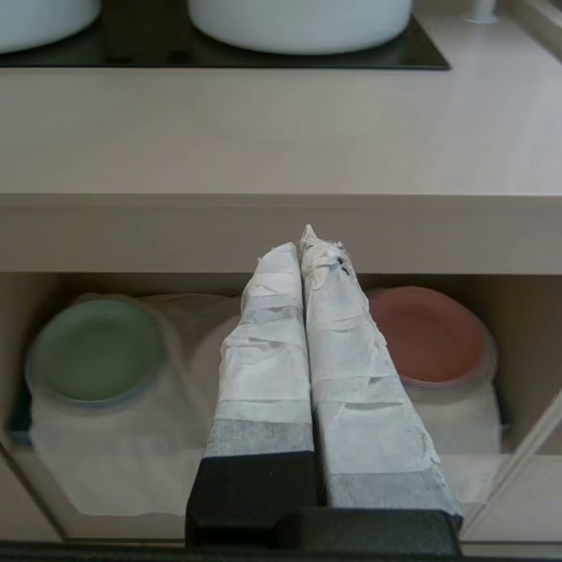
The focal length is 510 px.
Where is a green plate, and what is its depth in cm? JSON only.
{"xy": [97, 349], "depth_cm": 82.5}
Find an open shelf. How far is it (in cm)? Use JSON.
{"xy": [545, 343], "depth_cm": 69.6}
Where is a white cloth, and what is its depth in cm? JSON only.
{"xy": [108, 453], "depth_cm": 76.5}
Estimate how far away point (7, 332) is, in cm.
76.6
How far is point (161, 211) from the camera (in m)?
0.442
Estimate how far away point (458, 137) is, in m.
0.497
